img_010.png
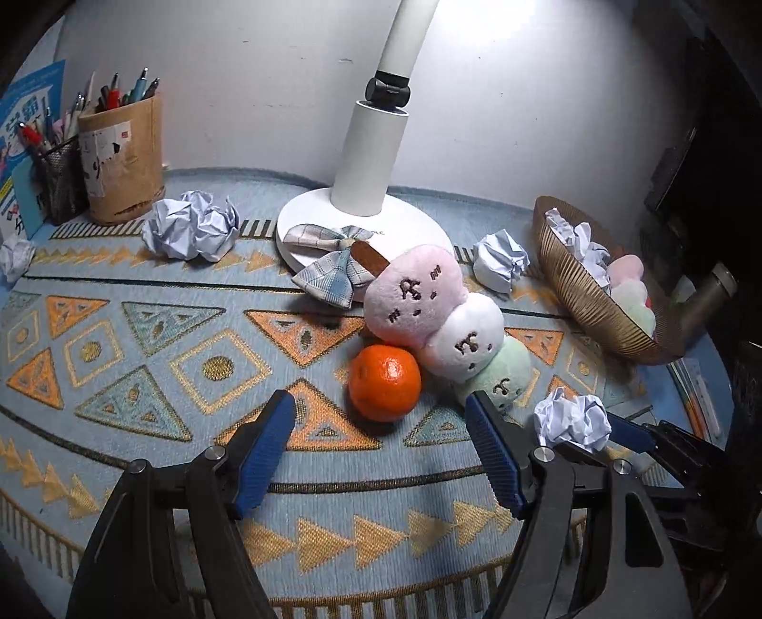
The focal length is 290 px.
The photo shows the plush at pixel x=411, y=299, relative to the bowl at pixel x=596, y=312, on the left.
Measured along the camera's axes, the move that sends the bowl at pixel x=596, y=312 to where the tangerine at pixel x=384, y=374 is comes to 188 millimetres to the left, 31 millimetres down and 71 millimetres back.
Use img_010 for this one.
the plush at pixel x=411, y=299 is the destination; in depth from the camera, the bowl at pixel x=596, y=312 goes closer
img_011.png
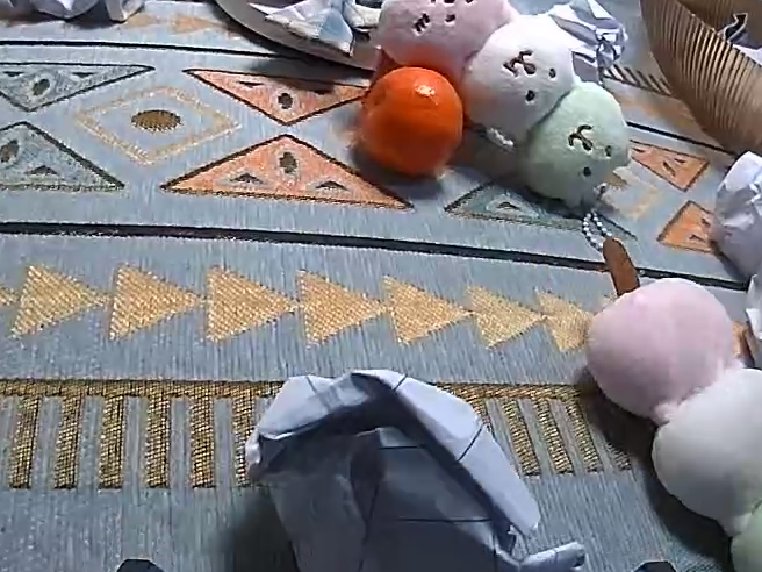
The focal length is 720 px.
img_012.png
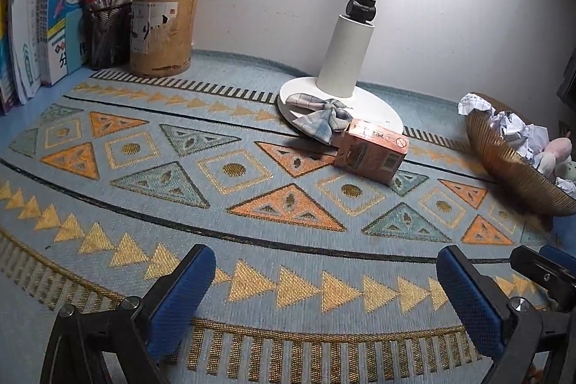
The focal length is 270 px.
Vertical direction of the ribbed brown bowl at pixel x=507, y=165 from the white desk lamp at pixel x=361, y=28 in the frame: down
